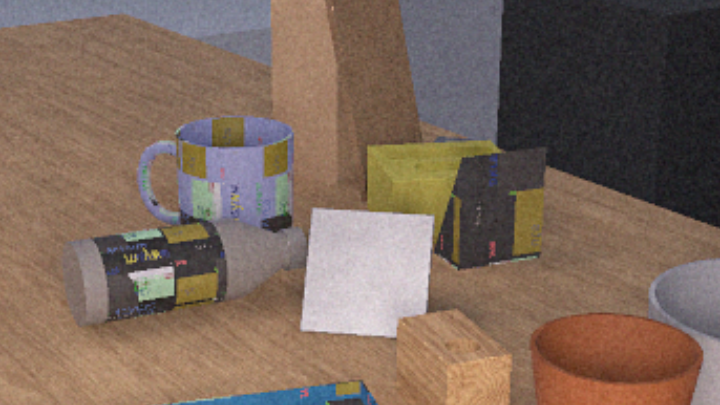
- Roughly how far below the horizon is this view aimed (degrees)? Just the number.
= 19
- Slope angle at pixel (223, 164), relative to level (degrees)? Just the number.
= 89
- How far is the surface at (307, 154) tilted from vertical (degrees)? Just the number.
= 0
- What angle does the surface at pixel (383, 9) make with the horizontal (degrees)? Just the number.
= 75
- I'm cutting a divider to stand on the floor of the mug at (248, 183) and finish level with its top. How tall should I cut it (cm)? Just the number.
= 8.9
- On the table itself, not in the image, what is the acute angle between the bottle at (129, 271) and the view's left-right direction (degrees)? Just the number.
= 26
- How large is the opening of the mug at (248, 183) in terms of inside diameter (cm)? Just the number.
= 8.3
